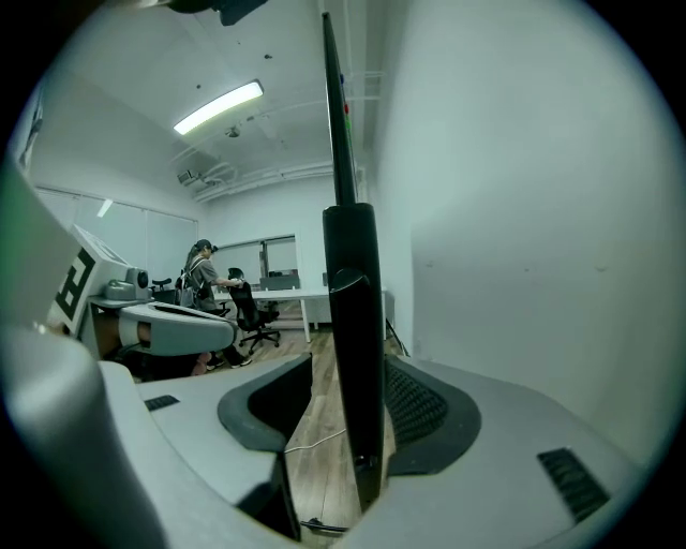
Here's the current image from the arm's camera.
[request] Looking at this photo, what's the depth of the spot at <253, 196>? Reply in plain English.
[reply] It's about 9.7 feet away.
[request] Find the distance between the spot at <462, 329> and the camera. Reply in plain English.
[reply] About 2.3 feet from the camera.
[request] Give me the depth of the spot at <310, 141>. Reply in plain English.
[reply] Depth: 8.3 feet.
